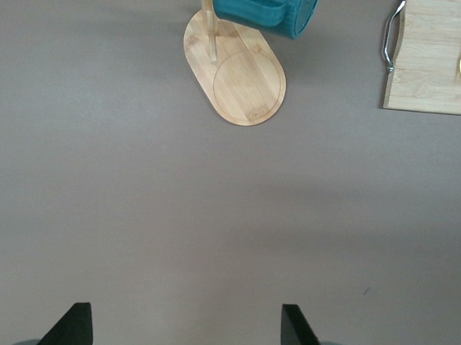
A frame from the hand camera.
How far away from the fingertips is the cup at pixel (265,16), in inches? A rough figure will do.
About 12 in.

